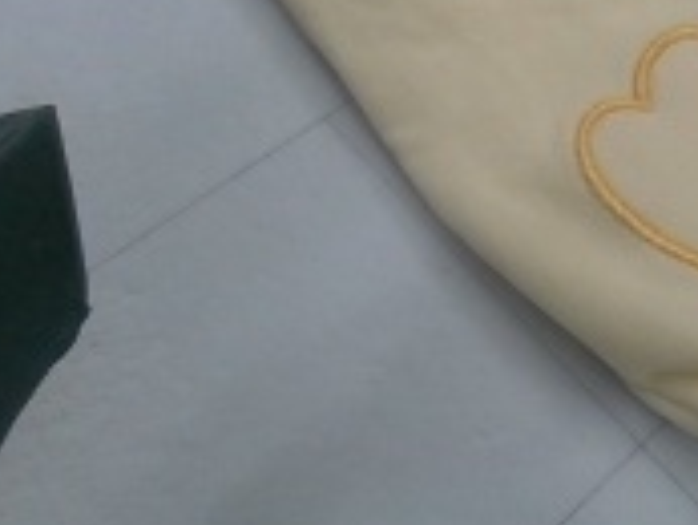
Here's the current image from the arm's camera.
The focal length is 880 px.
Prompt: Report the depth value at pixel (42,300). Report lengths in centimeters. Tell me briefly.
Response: In camera coordinates, pixel (42,300) has a depth of 8.8 cm.

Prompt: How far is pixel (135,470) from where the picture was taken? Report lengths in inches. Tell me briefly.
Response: From the viewpoint of this photo, pixel (135,470) is 6.1 in away.

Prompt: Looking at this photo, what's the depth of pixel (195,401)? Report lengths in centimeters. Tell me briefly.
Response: Pixel (195,401) sits 16.0 cm from the camera.

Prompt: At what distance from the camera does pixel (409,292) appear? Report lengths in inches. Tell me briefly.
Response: Pixel (409,292) is at a depth of 6.7 in.

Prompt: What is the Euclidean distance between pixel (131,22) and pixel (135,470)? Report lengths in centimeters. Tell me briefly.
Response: The estimated distance from pixel (135,470) to pixel (131,22) is 10.2 cm.

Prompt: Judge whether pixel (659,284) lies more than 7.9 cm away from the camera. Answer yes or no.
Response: Yes.

